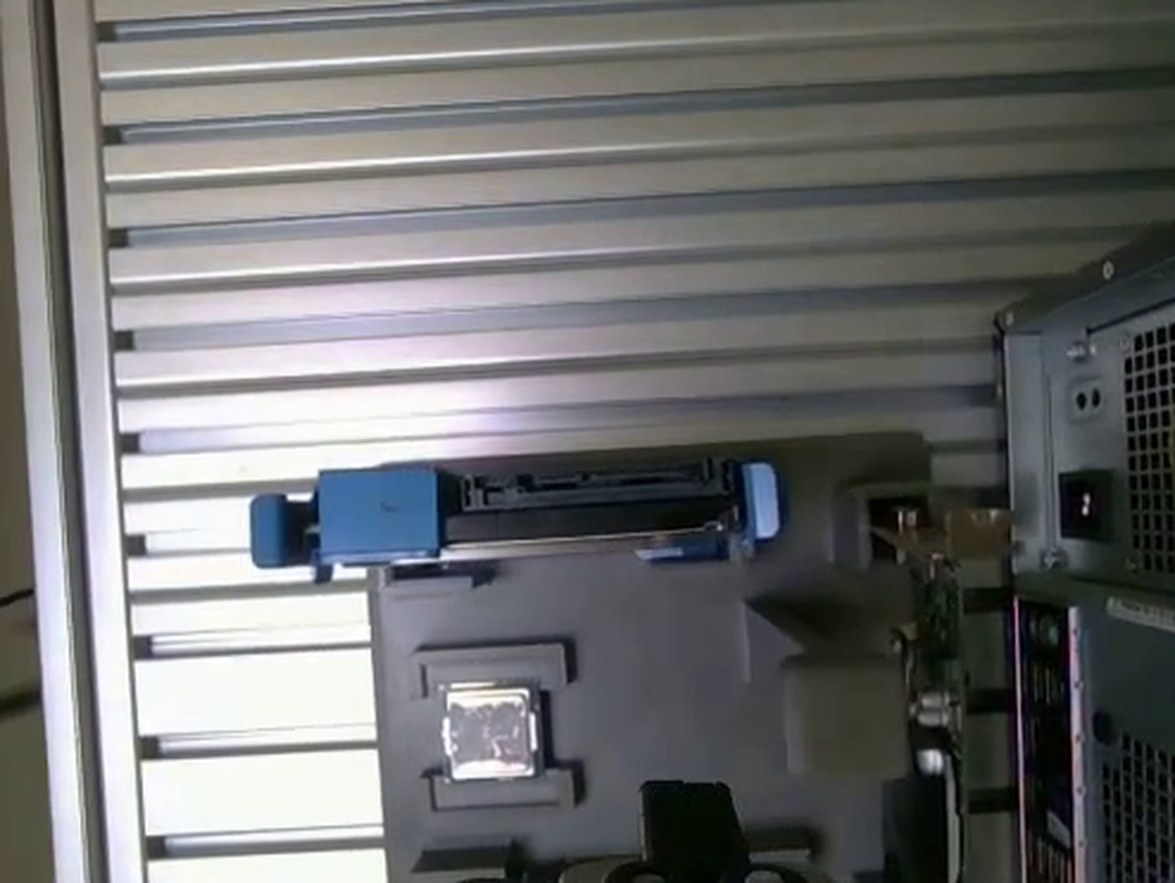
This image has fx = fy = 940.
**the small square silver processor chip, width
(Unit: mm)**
35

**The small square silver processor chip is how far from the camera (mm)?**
344

